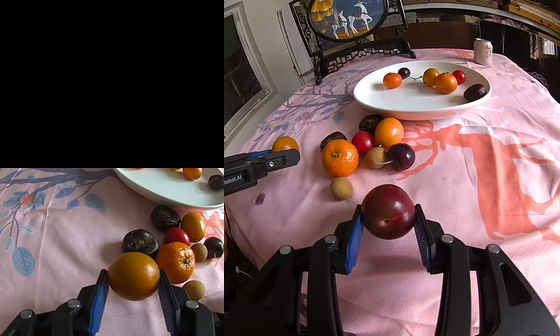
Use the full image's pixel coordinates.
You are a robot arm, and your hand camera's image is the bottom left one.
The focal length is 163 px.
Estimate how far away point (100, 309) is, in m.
0.08
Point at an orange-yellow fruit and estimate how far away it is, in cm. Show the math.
Location: (133, 275)
Opposite edges: (116, 258), (152, 294)
Apparent size = √((152 - 116)² + (294 - 258)²) = 51 px
Real size ≈ 3.4 cm
Depth = focal length · real size / apparent size = 163 · 3.4 / 51 = 10.9 cm
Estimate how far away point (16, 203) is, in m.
0.20
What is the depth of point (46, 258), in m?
0.16
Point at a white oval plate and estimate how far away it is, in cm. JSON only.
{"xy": [159, 187], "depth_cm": 27.0}
